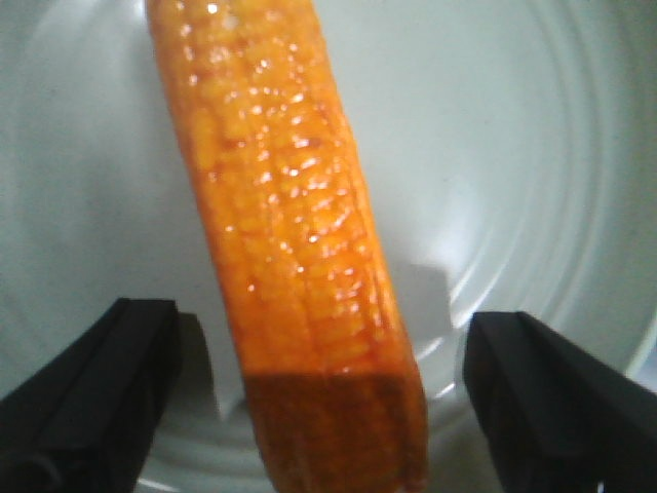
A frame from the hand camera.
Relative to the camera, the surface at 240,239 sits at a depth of 96 mm.
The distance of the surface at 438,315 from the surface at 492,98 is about 62 mm.
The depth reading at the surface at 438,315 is 141 mm.
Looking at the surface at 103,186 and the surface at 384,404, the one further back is the surface at 103,186.
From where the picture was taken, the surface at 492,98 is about 141 mm away.
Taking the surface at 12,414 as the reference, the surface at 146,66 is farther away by 52 mm.
